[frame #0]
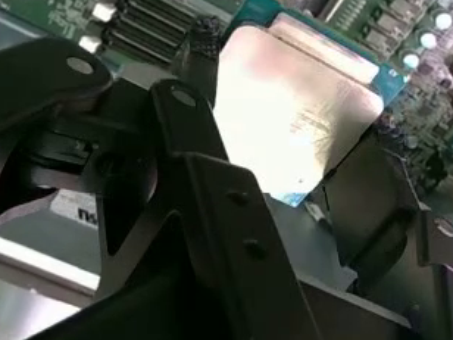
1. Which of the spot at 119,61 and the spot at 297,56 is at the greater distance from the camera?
spot at 119,61
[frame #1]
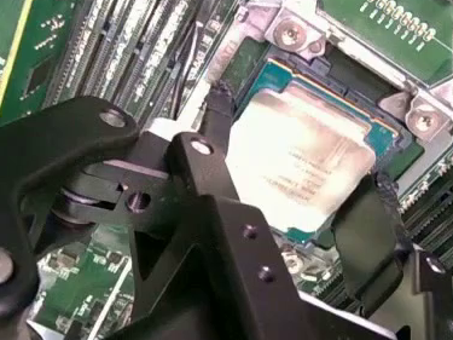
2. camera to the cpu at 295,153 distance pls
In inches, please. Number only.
5.7
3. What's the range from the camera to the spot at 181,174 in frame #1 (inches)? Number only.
4.0
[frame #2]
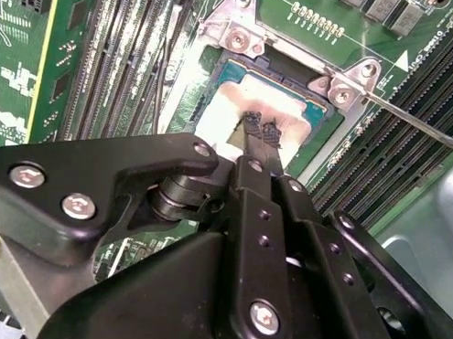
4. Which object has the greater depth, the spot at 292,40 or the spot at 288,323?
spot at 292,40
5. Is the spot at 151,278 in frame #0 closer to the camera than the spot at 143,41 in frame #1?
Yep.
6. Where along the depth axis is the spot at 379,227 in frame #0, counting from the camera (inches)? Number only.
5.1
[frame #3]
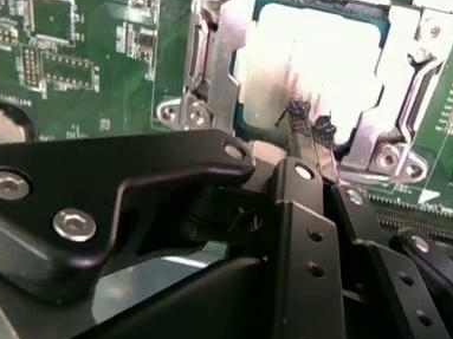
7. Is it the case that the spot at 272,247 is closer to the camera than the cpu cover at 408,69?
Yep.
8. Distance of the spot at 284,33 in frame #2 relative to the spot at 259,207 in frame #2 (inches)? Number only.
3.0
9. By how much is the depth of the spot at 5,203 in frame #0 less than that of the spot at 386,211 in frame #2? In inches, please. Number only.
3.3
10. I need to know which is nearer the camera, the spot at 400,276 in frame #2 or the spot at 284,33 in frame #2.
spot at 400,276 in frame #2
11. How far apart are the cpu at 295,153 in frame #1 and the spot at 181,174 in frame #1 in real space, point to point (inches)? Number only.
2.1
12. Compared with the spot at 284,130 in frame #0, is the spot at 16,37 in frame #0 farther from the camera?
Yep.
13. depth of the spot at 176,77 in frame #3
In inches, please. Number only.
6.8
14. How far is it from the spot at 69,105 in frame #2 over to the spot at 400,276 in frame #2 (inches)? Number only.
5.6
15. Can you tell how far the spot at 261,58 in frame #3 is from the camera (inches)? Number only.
6.0
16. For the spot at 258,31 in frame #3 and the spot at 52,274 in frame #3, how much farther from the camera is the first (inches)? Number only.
3.2
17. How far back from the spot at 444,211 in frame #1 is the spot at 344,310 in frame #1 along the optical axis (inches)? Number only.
1.1
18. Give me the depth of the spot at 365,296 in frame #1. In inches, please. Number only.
4.6
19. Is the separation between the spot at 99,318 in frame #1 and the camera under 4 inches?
Nope.
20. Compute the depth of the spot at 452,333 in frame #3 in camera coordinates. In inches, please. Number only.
3.8
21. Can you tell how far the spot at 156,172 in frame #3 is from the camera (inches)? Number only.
3.7
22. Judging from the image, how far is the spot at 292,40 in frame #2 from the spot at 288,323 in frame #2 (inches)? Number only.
4.2
